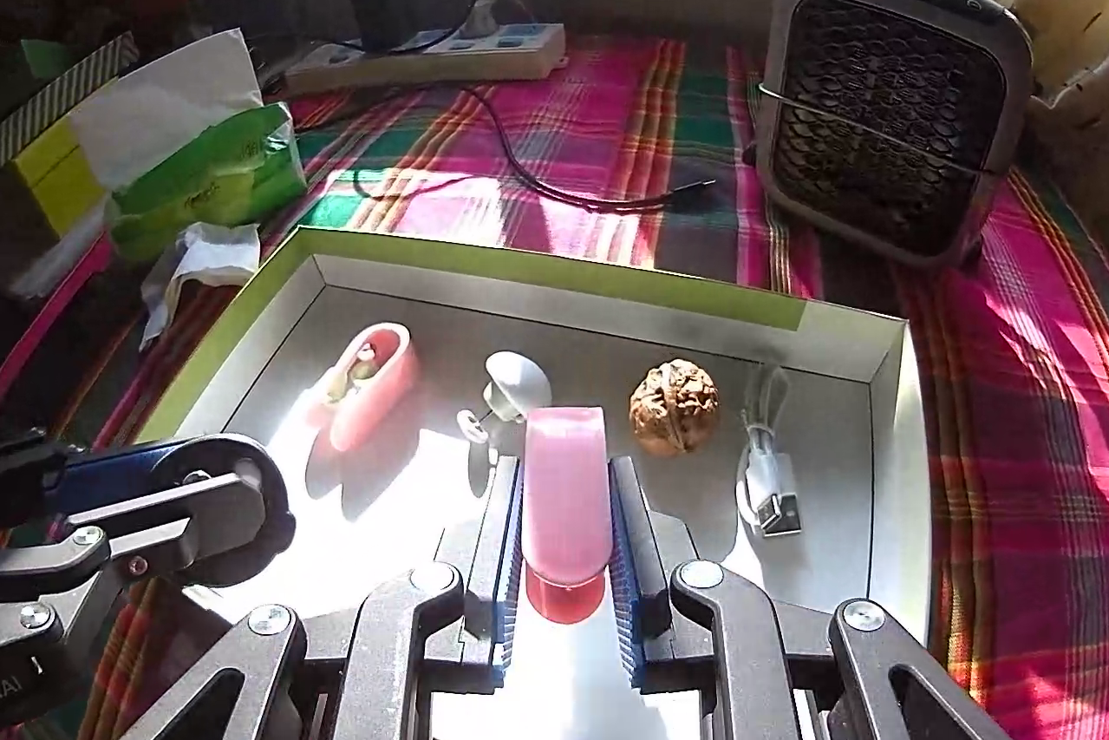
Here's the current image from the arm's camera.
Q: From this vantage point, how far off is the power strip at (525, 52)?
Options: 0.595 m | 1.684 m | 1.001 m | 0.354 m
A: 0.354 m
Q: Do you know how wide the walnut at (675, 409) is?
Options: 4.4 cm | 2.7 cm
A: 2.7 cm
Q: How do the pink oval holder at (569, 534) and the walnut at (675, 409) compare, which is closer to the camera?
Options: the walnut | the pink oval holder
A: the pink oval holder
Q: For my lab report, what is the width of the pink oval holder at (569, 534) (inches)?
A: 0.7 in.
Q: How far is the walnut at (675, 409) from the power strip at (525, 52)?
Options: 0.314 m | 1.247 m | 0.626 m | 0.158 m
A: 0.314 m
